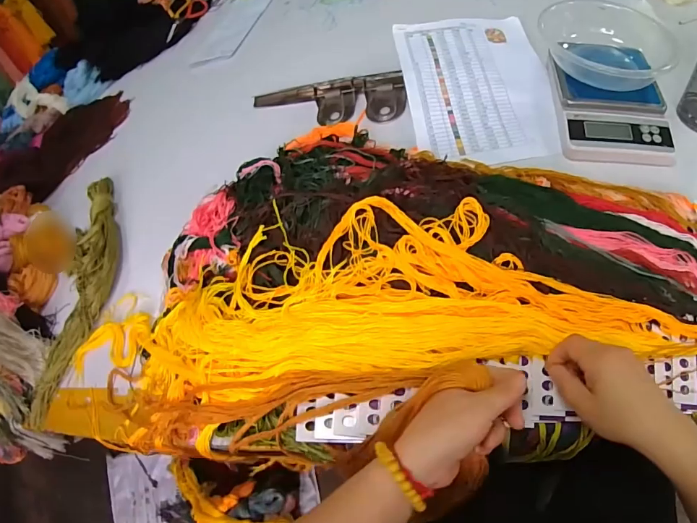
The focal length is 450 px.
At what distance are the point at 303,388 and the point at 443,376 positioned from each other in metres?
0.137

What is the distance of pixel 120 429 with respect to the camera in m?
0.478

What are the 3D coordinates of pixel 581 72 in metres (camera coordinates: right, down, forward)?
(0.291, -0.266, 0.500)

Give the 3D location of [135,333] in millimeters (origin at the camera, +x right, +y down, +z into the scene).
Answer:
(-285, 82, 534)

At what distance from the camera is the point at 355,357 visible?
39.1 cm

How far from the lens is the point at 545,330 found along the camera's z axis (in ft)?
1.182

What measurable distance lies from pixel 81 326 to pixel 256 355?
32.3 centimetres

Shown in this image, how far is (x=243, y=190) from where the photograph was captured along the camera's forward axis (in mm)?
512

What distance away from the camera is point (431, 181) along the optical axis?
17.92 inches

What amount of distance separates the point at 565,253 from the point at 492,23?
454mm

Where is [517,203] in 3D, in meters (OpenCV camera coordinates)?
(0.168, -0.062, 0.426)

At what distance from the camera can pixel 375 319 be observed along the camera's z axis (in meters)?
0.397

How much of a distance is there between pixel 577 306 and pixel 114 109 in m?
0.968

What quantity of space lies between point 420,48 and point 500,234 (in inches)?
14.20

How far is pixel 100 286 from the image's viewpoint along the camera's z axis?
565 millimetres

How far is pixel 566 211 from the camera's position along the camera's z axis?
0.415 meters

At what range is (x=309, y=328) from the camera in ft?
1.341
